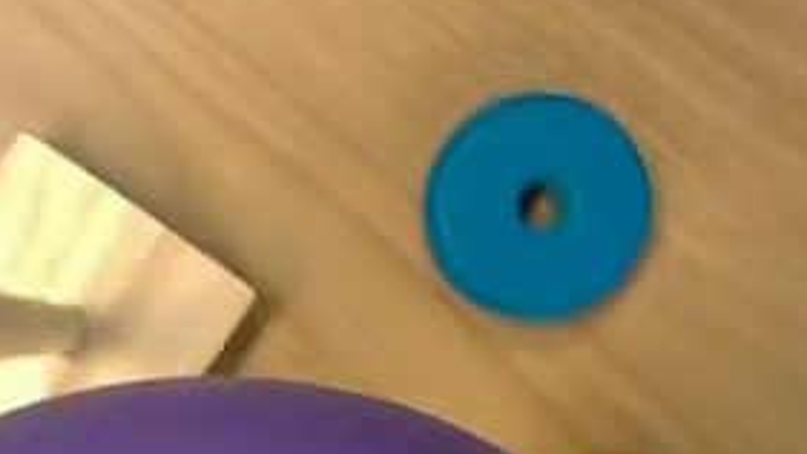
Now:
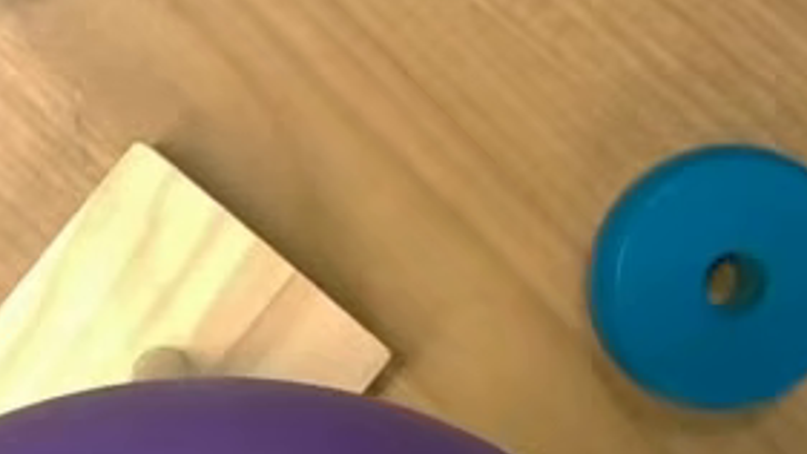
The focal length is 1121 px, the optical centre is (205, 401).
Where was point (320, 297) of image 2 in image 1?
[190, 251]
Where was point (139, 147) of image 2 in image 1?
[23, 137]
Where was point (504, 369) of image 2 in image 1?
[362, 305]
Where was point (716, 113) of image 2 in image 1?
[514, 71]
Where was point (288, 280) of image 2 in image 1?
[160, 238]
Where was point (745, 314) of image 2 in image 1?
[555, 230]
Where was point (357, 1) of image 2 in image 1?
[200, 6]
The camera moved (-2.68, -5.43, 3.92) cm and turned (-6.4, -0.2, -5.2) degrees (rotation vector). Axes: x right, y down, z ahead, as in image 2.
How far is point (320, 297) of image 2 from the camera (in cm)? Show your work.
Match in image 1: (190, 251)
Lens distortion: small
Without the rotation = (190, 251) rotated by (6.4, 0.2, 5.2) degrees = (213, 121)
Disparity in y = 121 - 297 = -176 px
Pixels from centre = 121 - 401 = -280 px
Depth = (focal length * move down - pixels from centre * move ahead) / disparity = (1121 * (-5.43) - (-280) * 3.92) / (-176) = (-6087.03 - (-1097.6)) / (-176) = -4989.43 / (-176) = 28.3 cm
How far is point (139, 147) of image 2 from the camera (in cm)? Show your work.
Match in image 1: (23, 137)
Lens distortion: small
Without the rotation = (23, 137) rotated by (6.4, 0.2, 5.2) degrees = (52, -15)
Disparity in y = -15 - 147 = -162 px
Pixels from centre = -15 - 401 = -416 px
Depth = (focal length * move down - pixels from centre * move ahead) / disparity = (1121 * (-5.43) - (-416) * 3.92) / (-162) = (-6087.03 - (-1630.72)) / (-162) = -4456.31 / (-162) = 27.5 cm
